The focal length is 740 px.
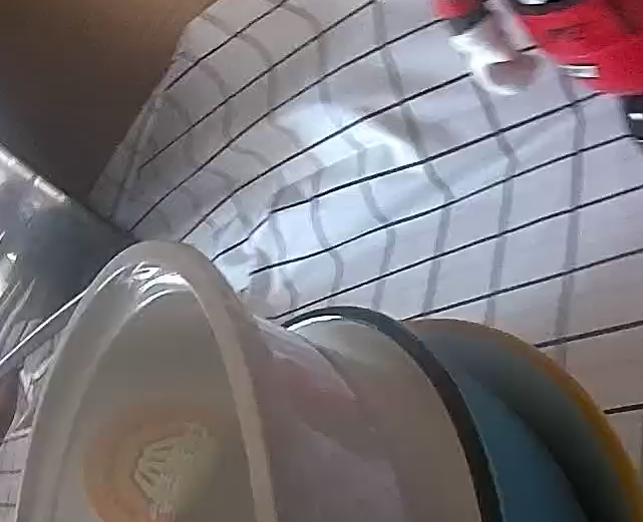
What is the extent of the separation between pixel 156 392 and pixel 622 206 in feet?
0.857

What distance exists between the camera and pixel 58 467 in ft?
0.547

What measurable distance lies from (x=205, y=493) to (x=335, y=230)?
0.352 metres

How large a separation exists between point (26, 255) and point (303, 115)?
282 mm

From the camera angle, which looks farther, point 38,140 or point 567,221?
point 38,140

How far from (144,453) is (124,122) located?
0.493 m

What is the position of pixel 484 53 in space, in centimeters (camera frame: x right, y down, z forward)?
(6.9, -9.3, 31.8)

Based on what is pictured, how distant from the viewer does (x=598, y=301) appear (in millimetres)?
323

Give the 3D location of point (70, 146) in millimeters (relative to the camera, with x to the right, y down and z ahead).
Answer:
(-223, -106, 637)

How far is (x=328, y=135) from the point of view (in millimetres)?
486

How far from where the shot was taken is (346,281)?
50.1 cm

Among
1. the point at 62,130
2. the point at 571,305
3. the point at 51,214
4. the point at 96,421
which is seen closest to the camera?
the point at 96,421

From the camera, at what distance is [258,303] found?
1.853ft

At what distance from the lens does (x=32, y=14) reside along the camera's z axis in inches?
21.41

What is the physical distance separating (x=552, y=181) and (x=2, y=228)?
1.426 feet

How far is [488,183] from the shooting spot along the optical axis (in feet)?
1.423

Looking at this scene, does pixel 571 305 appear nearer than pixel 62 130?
Yes

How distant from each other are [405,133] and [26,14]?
1.079 feet

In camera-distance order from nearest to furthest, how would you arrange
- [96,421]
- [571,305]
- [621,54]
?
1. [96,421]
2. [621,54]
3. [571,305]

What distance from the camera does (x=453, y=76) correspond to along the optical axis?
0.426m

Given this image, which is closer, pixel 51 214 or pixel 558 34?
pixel 558 34

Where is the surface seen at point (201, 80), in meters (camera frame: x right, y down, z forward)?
(-0.092, -0.137, 0.551)

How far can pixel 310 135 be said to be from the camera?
496mm
